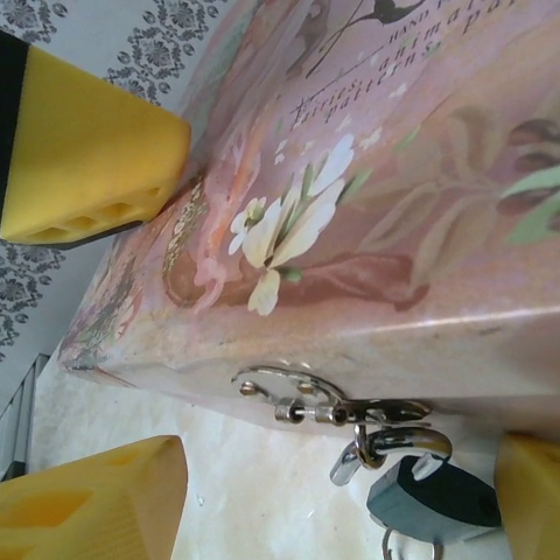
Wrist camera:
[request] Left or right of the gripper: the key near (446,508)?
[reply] right
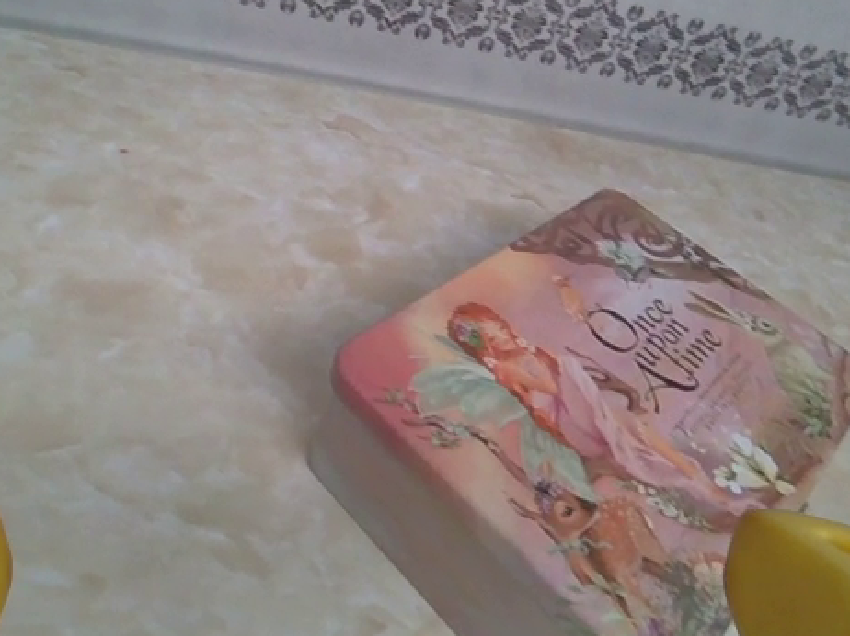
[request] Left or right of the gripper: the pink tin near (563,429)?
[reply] right
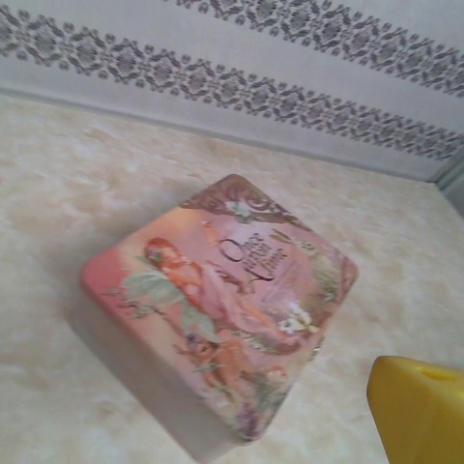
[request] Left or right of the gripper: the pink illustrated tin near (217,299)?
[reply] right
